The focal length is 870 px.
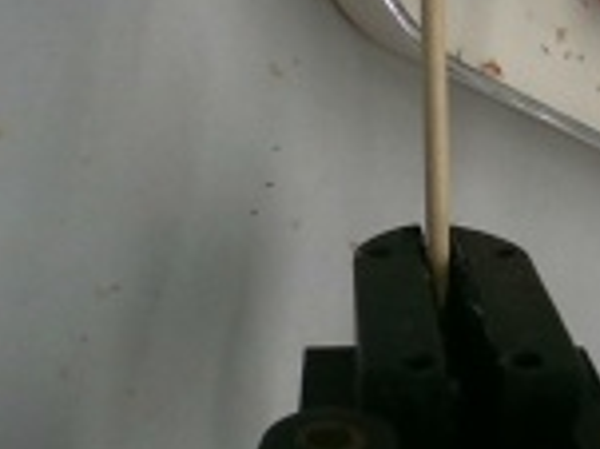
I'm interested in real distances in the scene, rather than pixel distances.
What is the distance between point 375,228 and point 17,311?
0.06 m

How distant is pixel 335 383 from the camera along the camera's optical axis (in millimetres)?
83

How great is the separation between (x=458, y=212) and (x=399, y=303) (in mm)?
72

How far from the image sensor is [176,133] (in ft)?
0.39

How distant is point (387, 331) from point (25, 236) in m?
0.05

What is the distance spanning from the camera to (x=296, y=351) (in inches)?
5.17

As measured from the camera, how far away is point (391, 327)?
3.06 inches

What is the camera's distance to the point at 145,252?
0.383 ft

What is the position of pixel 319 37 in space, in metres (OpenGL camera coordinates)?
(0.003, 0.028, -0.133)

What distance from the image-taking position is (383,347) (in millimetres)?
75

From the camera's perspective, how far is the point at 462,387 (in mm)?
80

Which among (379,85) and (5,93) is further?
(379,85)

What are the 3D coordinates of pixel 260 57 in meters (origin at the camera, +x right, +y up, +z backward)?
(-0.006, 0.024, -0.127)

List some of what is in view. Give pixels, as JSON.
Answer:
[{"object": "skewer", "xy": [435, 69]}]

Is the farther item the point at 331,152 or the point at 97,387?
the point at 331,152

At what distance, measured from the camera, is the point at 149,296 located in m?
0.12

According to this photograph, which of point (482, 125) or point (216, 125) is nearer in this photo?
point (216, 125)
